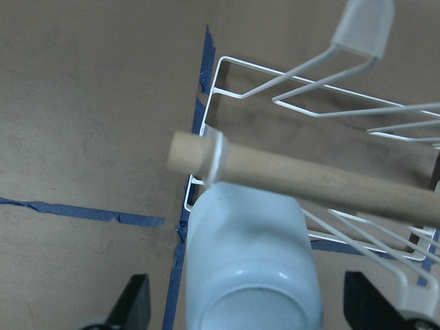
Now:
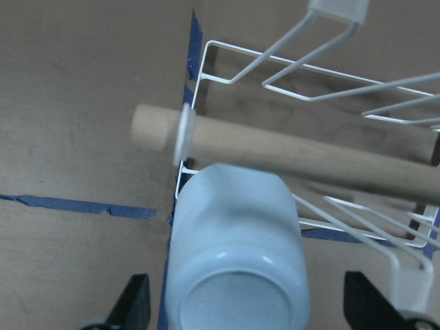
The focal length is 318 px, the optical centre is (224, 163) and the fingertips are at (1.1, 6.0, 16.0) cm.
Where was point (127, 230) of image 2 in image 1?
[135, 238]
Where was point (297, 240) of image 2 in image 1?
[310, 257]
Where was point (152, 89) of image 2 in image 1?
[165, 101]
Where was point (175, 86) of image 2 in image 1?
[187, 99]
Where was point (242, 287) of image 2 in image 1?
[261, 302]
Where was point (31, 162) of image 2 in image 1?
[44, 169]
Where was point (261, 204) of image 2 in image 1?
[276, 221]
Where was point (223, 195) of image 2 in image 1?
[240, 212]
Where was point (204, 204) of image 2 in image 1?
[221, 220]
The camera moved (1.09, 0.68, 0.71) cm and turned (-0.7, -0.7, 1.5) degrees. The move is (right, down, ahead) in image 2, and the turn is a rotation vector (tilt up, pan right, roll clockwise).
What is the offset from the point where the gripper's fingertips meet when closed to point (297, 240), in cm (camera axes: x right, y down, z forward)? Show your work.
Same point in image 1: (310, 257)
Lens distortion: small
Without the rotation = (310, 257) rotated by (0.7, 0.7, -1.5) degrees = (316, 251)
Parallax in x = 316 − 297 = 19 px
Pixels from centre = 316 − 224 = 92 px
Depth = (focal length × move right − pixels from centre × move ahead) ÷ parallax = (318 × 1.09 − 92 × 0.71) ÷ 19 = (346.62 − 65.32) ÷ 19 = 281.3 ÷ 19 = 14.8 cm
Right of the camera = (x − centre x) × depth ÷ focal length = (297 − 224) × 14.8 ÷ 318 = 3.4 cm
Down from the camera = (y − centre y) × depth ÷ focal length = (240 − 163) × 14.8 ÷ 318 = 3.6 cm
Offset = (right, down, depth) − fingertips = (3.4, 3.6, 14.8) − (1.1, 6.0, 16.0) = (2.3, -2.4, -1.2) cm
Would the fingertips close on that exact spot? no
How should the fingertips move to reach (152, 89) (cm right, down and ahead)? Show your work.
Same point in image 1: (165, 101)
Lens distortion: small
Without the rotation = (165, 101) rotated by (0.7, 0.7, -1.5) degrees = (167, 99)
Parallax in x = 167 − 152 = 15 px
Pixels from centre = 167 − 224 = -57 px
Depth = (focal length × move right − pixels from centre × move ahead) ÷ parallax = (318 × 1.09 − (-57) × 0.71) ÷ 15 = (346.62 − (-40.47)) ÷ 15 = 387.09 ÷ 15 = 25.8 cm
Right of the camera = (x − centre x) × depth ÷ focal length = (152 − 224) × 25.8 ÷ 318 = -5.8 cm
Down from the camera = (y − centre y) × depth ÷ focal length = (89 − 163) × 25.8 ÷ 318 = -6.0 cm
Offset = (right, down, depth) − fingertips = (-5.8, -6.0, 25.8) − (1.1, 6.0, 16.0) = (-6.9, -12.0, 9.8) cm
Would the fingertips close on that exact spot? no
